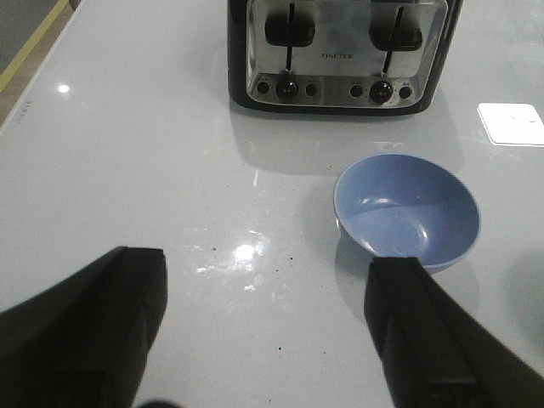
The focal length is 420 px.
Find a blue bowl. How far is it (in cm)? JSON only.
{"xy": [407, 210], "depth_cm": 44.3}
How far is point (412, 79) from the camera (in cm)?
50.2
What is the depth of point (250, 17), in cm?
45.0
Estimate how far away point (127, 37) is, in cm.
66.8
